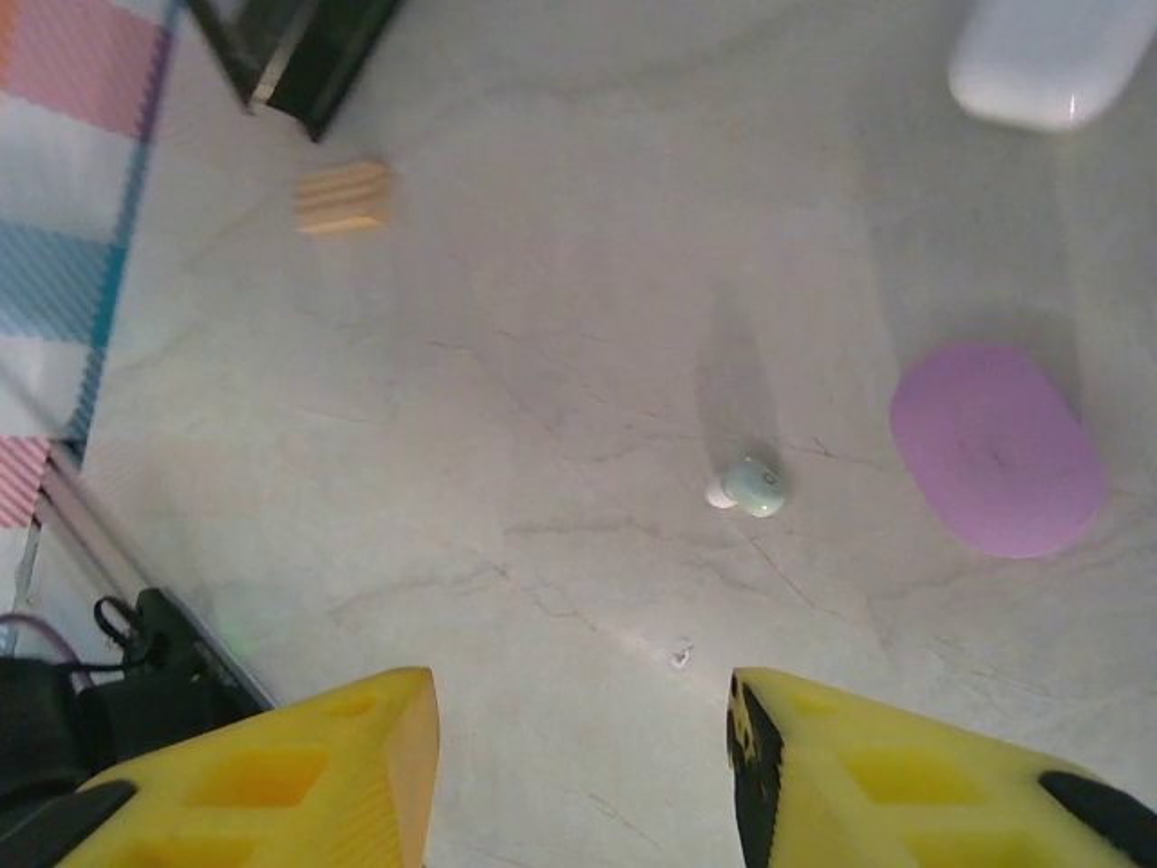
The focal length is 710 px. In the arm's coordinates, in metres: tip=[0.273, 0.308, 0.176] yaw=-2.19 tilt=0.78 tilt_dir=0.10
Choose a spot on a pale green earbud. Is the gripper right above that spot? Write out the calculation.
Pale green earbud: pixel (749, 485)
Where the gripper would land: (859, 585)
Gap right in the picture ≈ -0.034 m
Gap up in the picture ≈ 0.032 m
Picture right, in the arm's axes = (cos(yaw), sin(yaw)) = (cos(-2.19), sin(-2.19)) = (-0.580, -0.814)
Picture up, in the arm's axes = (-sin(yaw), cos(yaw)) = (0.814, -0.580)
Move = gap right × picture right + gap up × picture up = -0.034 × (-0.580, -0.814) + 0.032 × (0.814, -0.580) = (0.046, 0.009) m
Target = tip + move = (0.273, 0.308) + (0.046, 0.009) = (0.319, 0.317) m
Distance to move = √(0.046² + 0.009²) = 0.047 m
Lined up (within 0.02 m)? 0.047 ≥ 0.02, so no
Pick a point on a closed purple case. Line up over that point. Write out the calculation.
Closed purple case: pixel (995, 449)
Where the gripper would land: (859, 585)
Gap right in the picture ≈ 0.042 m
Gap up in the picture ≈ 0.040 m
Picture right, in the arm's axes = (cos(yaw), sin(yaw)) = (cos(-2.19), sin(-2.19)) = (-0.580, -0.814)
Picture up, in the arm's axes = (-sin(yaw), cos(yaw)) = (0.814, -0.580)
Move = gap right × picture right + gap up × picture up = 0.042 × (-0.580, -0.814) + 0.040 × (0.814, -0.580) = (0.008, -0.057) m
Target = tip + move = (0.273, 0.308) + (0.008, -0.057) = (0.281, 0.251) m
Distance to move = √(0.008² + (-0.057)²) = 0.058 m
Lined up to begin with (within 0.02 m)? 0.058 ≥ 0.02, so no
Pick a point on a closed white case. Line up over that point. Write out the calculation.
Closed white case: pixel (1049, 55)
Where the gripper would land: (859, 585)
Gap right in the picture ≈ 0.060 m
Gap up in the picture ≈ 0.143 m
Picture right, in the arm's axes = (cos(yaw), sin(yaw)) = (cos(-2.19), sin(-2.19)) = (-0.580, -0.814)
Picture up, in the arm's axes = (-sin(yaw), cos(yaw)) = (0.814, -0.580)
Move = gap right × picture right + gap up × picture up = 0.060 × (-0.580, -0.814) + 0.143 × (0.814, -0.580) = (0.082, -0.132) m
Target = tip + move = (0.273, 0.308) + (0.082, -0.132) = (0.355, 0.176) m
Distance to move = √(0.082² + (-0.132)²) = 0.155 m
Lined up to begin with (within 0.02 m)? 0.155 ≥ 0.02, so no
